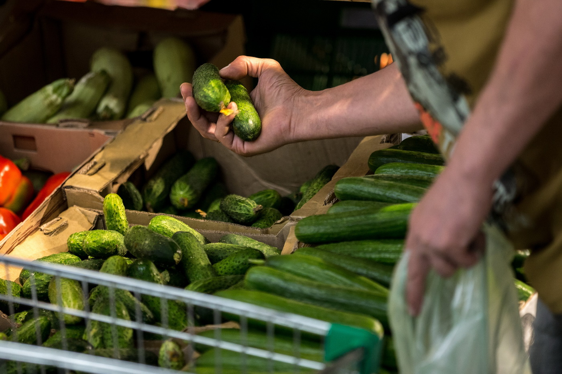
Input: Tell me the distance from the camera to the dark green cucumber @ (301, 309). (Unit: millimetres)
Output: about 1112 millimeters
